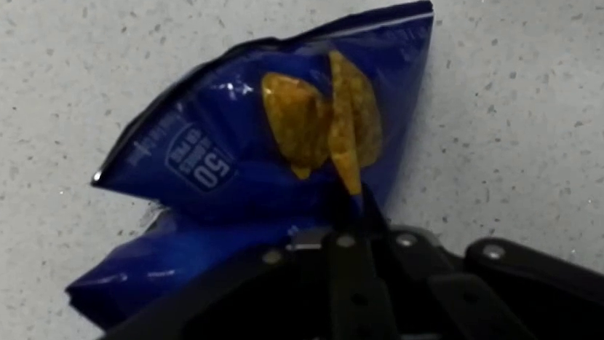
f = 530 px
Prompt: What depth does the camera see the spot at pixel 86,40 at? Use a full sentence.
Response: The image puts the spot at pixel 86,40 at a depth of 8 in.

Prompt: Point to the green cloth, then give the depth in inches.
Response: I don't see any green cloth in this image.

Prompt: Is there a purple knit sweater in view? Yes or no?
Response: no

